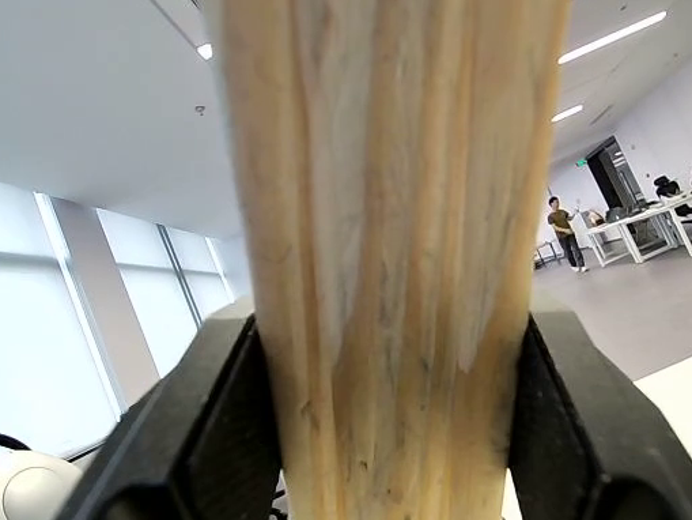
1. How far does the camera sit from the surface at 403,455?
2.9 inches
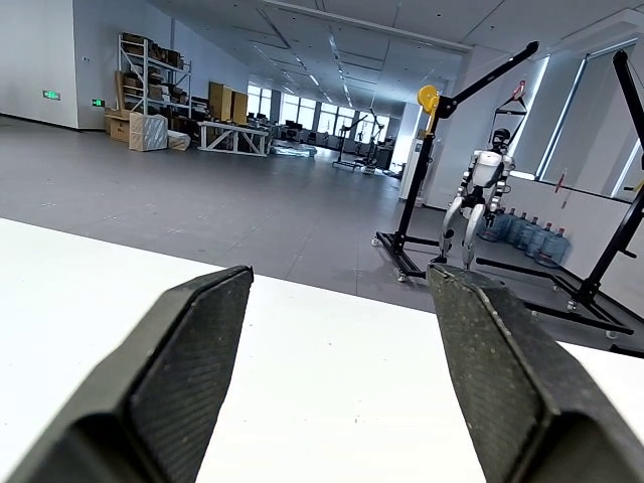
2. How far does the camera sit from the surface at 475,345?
2.8 inches
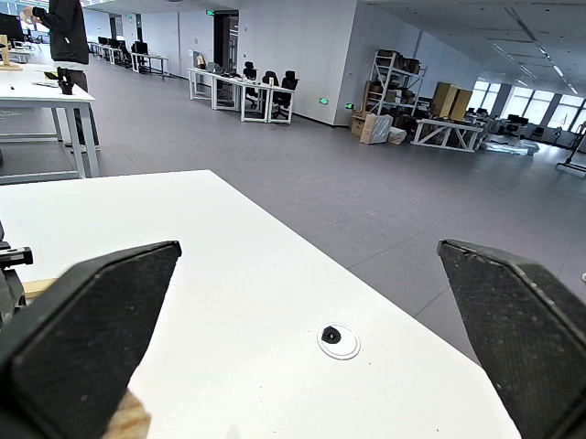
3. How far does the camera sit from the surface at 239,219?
23.3 inches
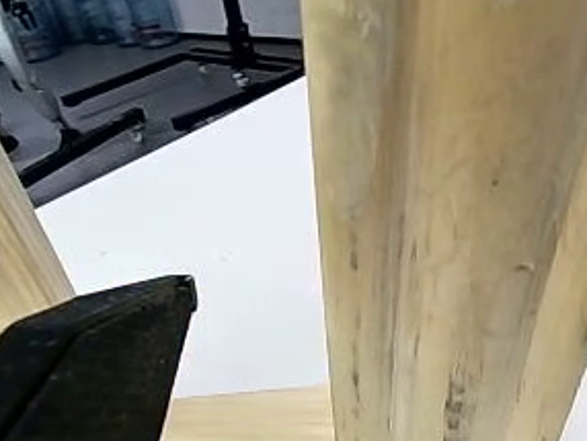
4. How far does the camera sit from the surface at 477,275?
3.2 inches
